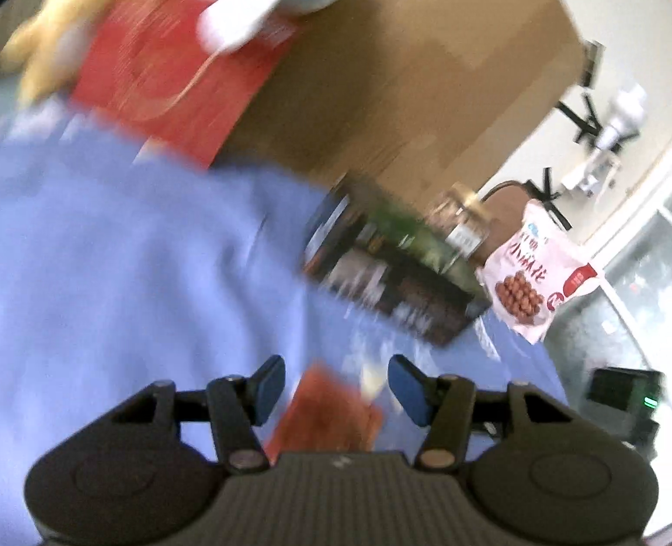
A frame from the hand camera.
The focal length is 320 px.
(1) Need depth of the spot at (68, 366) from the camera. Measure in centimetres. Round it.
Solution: About 12 centimetres from the camera.
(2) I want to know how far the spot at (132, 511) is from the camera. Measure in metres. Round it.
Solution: The spot at (132, 511) sits about 0.04 metres away.
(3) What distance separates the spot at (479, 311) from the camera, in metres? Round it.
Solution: Around 0.33 metres.
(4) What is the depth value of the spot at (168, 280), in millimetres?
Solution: 203 millimetres, roughly.
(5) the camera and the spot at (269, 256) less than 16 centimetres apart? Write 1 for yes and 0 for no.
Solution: 0
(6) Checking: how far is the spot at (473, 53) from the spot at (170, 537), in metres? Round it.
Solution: Roughly 0.54 metres.
